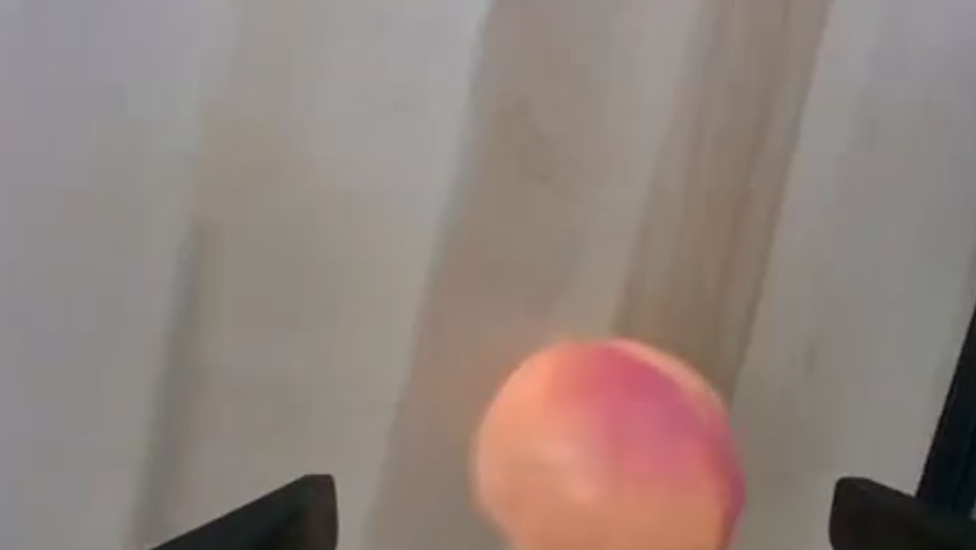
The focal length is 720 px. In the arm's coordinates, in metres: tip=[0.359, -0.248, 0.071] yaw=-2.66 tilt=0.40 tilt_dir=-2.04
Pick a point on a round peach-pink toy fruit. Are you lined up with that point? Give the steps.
Round peach-pink toy fruit: at (608, 475)
Where the gripper would land: (459, 422)
Gap right in the picture ≈ 0.020 m
Gap up in the picture ≈ -0.005 m
Picture right, in the arm's axes = (cos(yaw), sin(yaw)) = (cos(-2.66), sin(-2.66)) = (-0.886, -0.463)
Picture up, in the arm's axes = (-sin(yaw), cos(yaw)) = (0.463, -0.886)
Move = gap right × picture right + gap up × picture up = 0.020 × (-0.886, -0.463) + (-0.005) × (0.463, -0.886) = (-0.020, -0.005) m
Target = tip + move = (0.359, -0.248) + (-0.020, -0.005) = (0.339, -0.253) m
Distance to move = √((-0.020)² + (-0.005)²) = 0.021 m
Lined up (within 0.02 m)? 0.021 ≥ 0.02, so no
